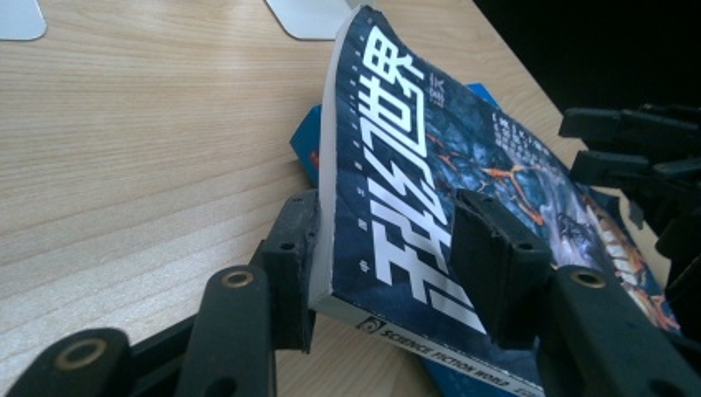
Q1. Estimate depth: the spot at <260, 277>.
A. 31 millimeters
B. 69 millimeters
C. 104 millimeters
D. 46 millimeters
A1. B

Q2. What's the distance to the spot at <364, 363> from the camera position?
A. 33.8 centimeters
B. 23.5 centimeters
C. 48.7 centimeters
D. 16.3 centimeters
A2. D

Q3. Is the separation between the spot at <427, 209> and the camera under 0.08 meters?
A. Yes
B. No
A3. B

